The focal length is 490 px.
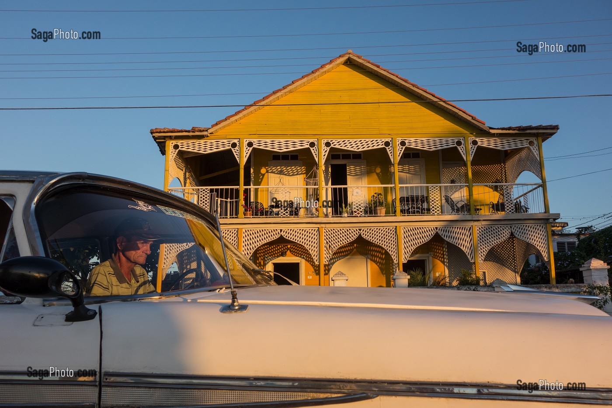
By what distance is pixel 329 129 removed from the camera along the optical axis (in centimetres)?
1742

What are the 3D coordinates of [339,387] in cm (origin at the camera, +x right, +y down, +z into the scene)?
(10, 53, 142)

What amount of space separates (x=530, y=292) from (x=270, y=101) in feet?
51.6

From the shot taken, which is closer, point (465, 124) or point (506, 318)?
point (506, 318)

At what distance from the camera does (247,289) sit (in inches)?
90.5

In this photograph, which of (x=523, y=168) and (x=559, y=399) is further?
(x=523, y=168)

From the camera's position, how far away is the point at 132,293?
6.21ft

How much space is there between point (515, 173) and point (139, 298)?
1883 cm

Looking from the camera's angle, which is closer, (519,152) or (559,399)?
(559,399)

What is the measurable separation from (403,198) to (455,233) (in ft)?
7.81

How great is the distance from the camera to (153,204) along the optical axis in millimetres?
2246

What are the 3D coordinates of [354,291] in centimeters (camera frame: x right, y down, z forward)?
(22, 39, 221)

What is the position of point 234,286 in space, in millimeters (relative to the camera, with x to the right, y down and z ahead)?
(-336, 391, 2314)

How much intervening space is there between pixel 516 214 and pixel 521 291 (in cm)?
1487

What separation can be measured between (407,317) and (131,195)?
128 centimetres

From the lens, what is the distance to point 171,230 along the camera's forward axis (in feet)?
7.68

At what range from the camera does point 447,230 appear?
16516 millimetres

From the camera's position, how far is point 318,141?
16.9m

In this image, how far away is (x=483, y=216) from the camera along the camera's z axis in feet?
53.7

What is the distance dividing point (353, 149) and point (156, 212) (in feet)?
49.4

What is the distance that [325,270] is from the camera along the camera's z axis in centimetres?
1728
